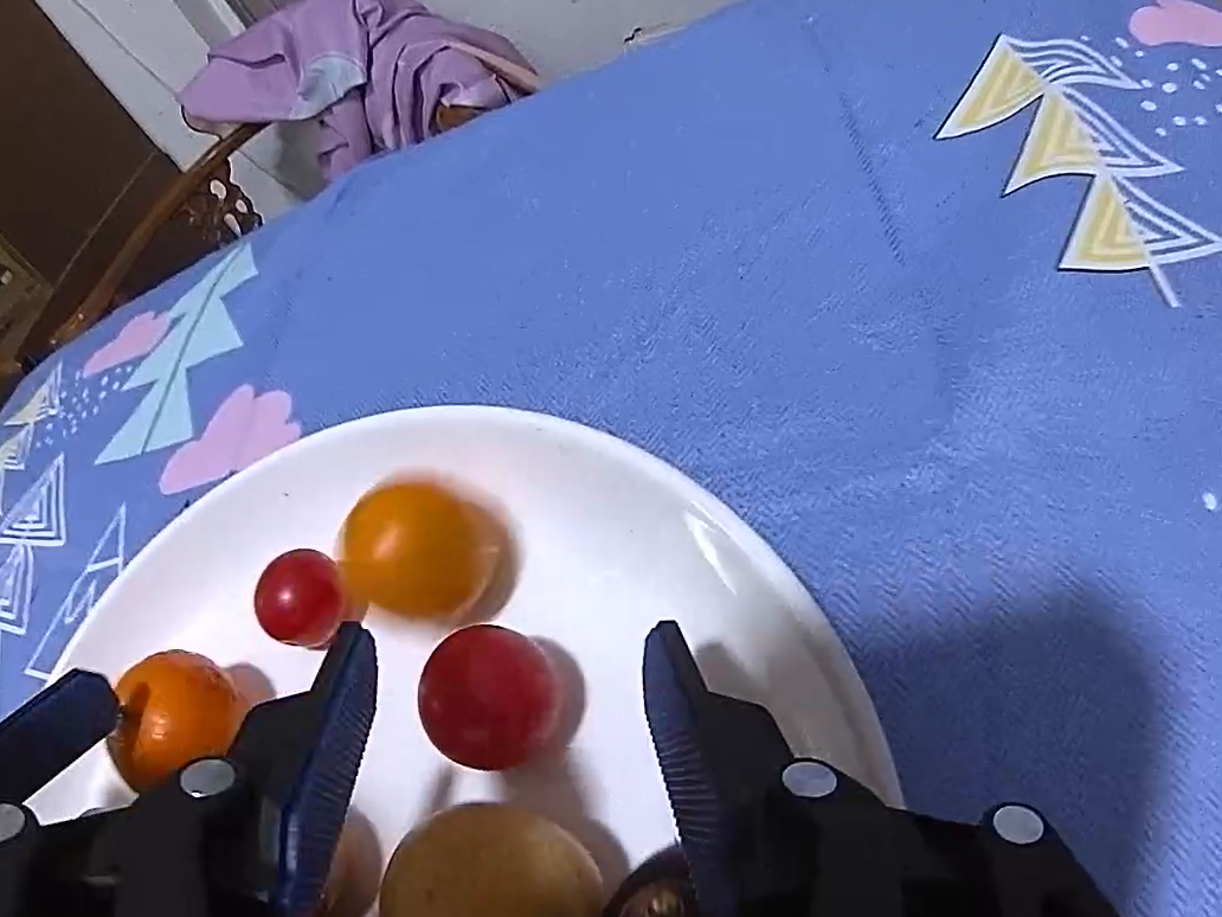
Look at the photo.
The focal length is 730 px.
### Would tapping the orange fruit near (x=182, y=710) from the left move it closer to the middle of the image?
yes

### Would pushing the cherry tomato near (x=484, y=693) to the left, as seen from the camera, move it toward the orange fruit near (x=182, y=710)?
yes

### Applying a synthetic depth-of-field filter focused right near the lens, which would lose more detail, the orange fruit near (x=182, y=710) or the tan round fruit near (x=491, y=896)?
the orange fruit

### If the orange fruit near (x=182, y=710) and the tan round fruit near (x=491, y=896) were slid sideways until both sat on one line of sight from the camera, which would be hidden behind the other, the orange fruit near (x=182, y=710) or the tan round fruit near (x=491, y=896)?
the orange fruit

